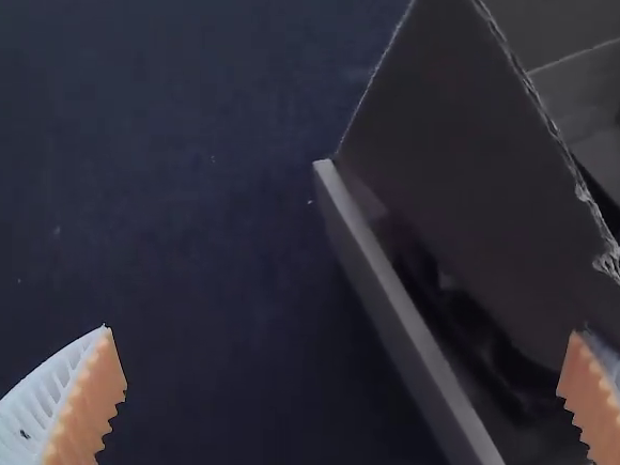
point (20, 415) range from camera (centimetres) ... 9.5
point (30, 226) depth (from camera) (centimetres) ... 29.9
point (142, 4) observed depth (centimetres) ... 35.9
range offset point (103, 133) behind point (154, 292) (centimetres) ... 4.2
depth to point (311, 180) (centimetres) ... 28.9
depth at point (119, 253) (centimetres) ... 28.5
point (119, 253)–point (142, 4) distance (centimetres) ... 18.3
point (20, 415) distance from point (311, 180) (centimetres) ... 21.1
